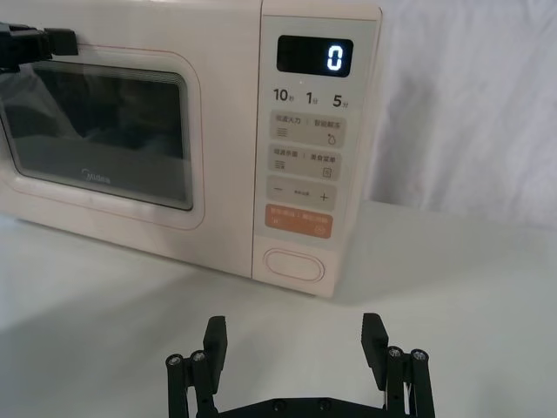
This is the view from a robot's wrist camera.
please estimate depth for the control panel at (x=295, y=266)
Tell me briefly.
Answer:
The estimated depth of the control panel at (x=295, y=266) from the camera is 31.4 centimetres.
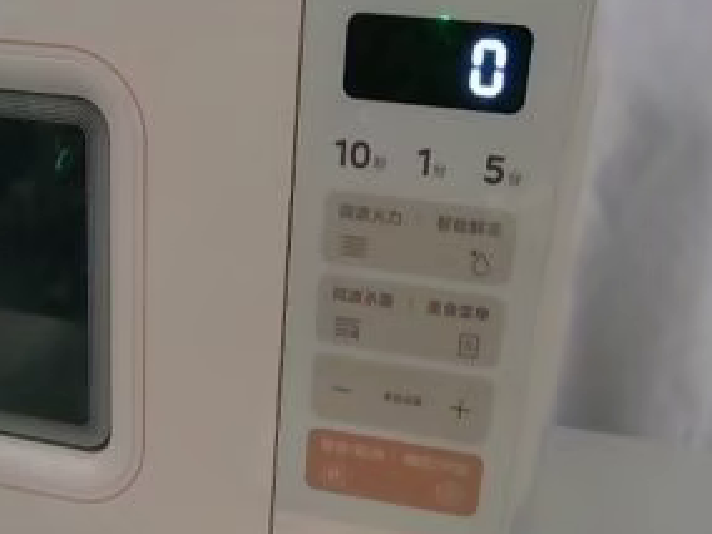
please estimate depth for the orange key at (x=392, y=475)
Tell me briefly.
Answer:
The estimated depth of the orange key at (x=392, y=475) from the camera is 32.2 centimetres.
